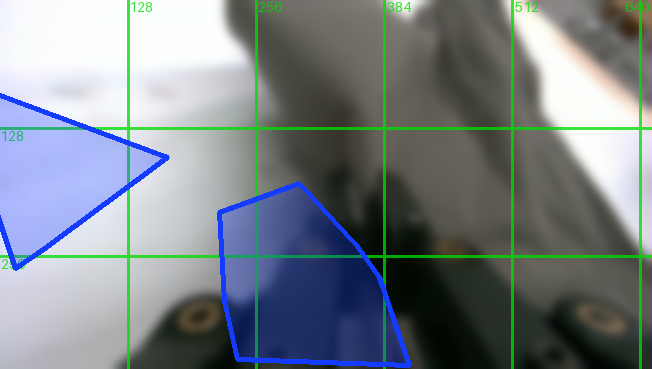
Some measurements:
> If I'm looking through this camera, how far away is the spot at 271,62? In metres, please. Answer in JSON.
{"result_m": 0.106}
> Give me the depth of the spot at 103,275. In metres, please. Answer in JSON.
{"result_m": 0.097}
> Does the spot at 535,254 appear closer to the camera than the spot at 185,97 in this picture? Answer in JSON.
{"result": false}
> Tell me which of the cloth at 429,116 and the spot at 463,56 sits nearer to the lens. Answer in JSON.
{"result": "cloth at 429,116"}
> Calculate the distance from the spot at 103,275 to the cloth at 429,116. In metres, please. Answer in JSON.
{"result_m": 0.167}
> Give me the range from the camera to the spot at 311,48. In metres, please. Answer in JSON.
{"result_m": 0.103}
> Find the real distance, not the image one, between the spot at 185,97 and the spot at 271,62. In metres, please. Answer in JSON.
{"result_m": 0.056}
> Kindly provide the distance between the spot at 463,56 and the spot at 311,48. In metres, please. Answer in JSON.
{"result_m": 0.167}
